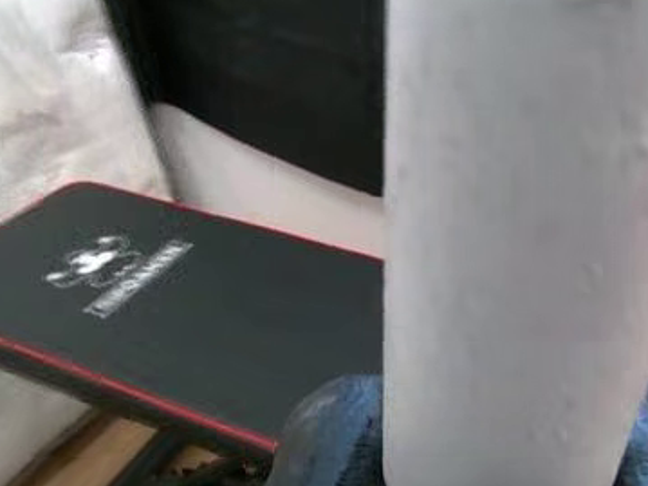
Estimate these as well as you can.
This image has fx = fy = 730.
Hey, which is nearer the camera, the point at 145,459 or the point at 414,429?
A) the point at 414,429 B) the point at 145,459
A)
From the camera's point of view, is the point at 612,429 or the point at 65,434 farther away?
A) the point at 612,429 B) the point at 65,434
B)
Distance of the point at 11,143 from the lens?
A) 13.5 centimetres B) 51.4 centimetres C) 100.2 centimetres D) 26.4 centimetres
C)
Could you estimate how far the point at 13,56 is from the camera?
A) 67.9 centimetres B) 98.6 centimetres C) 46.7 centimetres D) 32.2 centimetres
B)
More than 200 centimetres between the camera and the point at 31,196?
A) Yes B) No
B)
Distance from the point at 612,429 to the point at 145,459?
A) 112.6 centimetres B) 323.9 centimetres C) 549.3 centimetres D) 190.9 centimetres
A)
